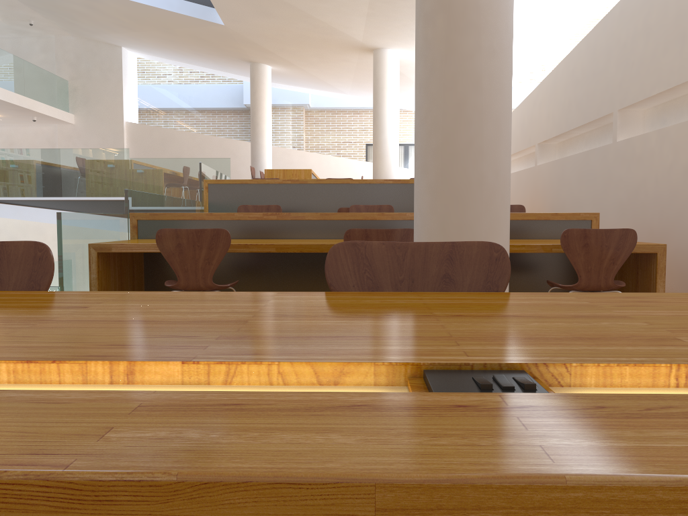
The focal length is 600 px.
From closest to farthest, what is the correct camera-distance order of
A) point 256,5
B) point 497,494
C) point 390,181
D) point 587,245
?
1. point 497,494
2. point 587,245
3. point 390,181
4. point 256,5

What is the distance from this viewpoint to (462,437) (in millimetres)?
350

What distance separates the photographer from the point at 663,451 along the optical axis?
329 millimetres

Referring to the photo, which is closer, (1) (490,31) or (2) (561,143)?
(1) (490,31)

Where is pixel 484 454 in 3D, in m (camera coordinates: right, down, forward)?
(0.08, 0.11, 0.32)

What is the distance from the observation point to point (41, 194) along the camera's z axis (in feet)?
31.1

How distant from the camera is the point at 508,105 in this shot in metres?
2.55

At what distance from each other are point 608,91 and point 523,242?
252 cm

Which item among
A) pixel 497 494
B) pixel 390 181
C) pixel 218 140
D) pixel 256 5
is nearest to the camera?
pixel 497 494

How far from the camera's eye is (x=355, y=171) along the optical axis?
13792mm

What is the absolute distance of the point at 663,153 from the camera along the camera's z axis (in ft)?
13.8

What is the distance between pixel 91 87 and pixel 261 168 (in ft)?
16.2

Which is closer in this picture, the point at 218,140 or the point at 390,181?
the point at 390,181

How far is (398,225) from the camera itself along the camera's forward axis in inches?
159

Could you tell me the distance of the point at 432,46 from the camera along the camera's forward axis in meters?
2.52

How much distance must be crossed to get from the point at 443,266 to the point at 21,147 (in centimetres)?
1506

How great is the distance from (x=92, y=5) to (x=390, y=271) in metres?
11.0

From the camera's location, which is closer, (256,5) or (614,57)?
(614,57)

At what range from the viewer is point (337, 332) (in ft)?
2.22

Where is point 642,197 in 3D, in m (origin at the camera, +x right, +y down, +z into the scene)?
(2.26, -0.46, 4.51)

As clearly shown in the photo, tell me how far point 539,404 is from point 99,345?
0.43 metres

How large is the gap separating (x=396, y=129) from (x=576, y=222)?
5.92 m

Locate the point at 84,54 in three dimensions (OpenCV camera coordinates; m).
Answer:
(-5.93, -4.67, 13.63)
